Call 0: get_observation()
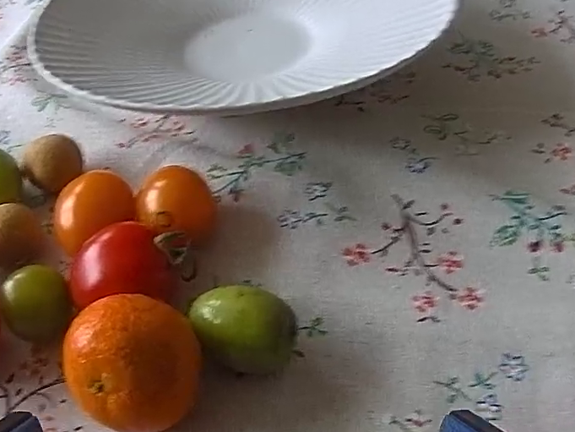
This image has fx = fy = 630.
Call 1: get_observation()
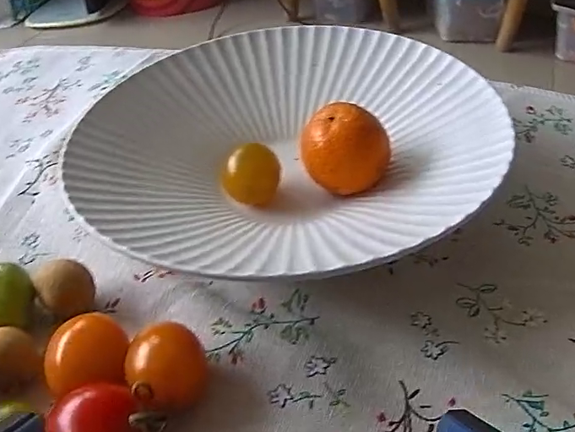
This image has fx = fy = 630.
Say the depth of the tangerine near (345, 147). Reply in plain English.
The scene depth at the tangerine near (345, 147) is 10.5 in.

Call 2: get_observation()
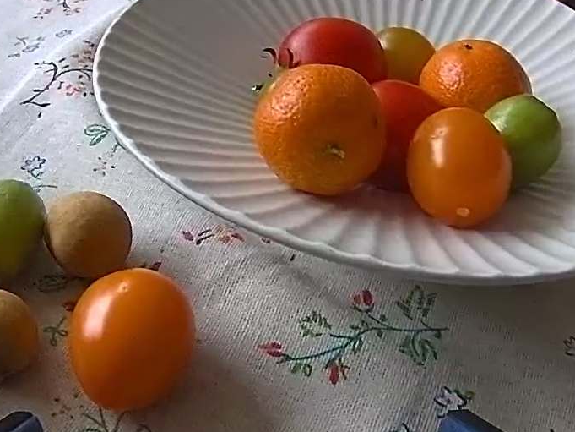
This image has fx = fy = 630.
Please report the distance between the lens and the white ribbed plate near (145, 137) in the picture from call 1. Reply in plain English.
The estimated depth of the white ribbed plate near (145, 137) in the picture from call 1 from the camera is 12.3 in.

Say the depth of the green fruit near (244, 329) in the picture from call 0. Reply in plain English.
The distance from the camera to the green fruit near (244, 329) in the picture from call 0 is 7.3 in.

